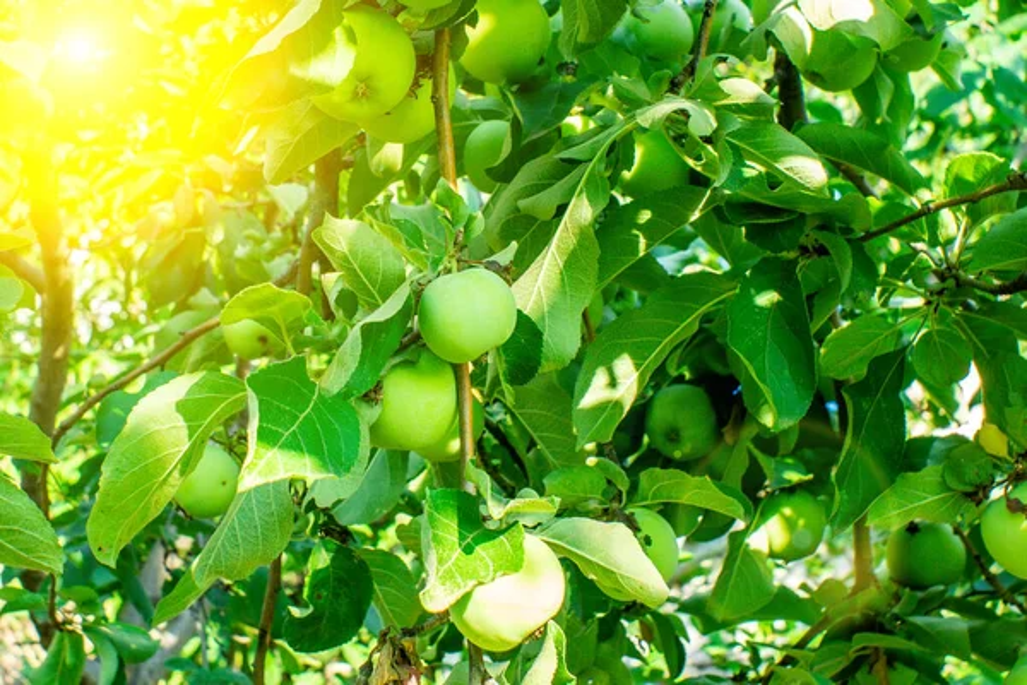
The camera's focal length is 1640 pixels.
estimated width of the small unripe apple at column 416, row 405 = 5.5cm
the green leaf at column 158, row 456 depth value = 85.4cm
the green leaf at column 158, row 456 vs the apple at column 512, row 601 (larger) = The green leaf
